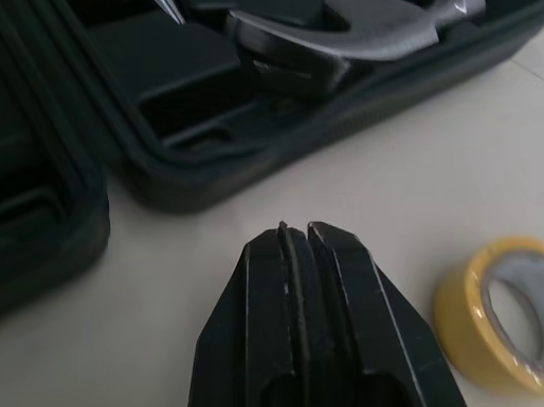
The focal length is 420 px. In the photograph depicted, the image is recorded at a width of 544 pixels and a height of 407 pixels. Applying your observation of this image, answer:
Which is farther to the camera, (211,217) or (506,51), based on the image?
(506,51)

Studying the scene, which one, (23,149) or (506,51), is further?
(506,51)

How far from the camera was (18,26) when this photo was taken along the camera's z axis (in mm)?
126

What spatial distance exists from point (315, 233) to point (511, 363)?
7.7cm

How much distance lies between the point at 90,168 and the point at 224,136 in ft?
0.14

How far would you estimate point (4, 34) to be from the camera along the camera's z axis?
0.12 metres

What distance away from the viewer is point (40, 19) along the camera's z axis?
0.414ft

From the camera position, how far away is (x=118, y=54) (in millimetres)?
130

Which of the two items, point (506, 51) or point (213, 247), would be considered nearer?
point (213, 247)

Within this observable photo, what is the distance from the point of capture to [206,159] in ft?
0.40

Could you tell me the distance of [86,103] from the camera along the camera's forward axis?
0.12m

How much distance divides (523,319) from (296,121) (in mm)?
101

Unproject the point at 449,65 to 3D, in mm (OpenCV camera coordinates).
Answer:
(69, -54, 165)

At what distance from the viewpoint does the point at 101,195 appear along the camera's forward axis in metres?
0.10

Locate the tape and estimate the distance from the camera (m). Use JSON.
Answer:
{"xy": [515, 313], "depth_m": 0.142}

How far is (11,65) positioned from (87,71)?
0.072 feet

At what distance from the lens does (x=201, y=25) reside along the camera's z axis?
0.15 meters

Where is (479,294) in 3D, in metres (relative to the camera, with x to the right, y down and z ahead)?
(0.061, 0.027, 0.124)
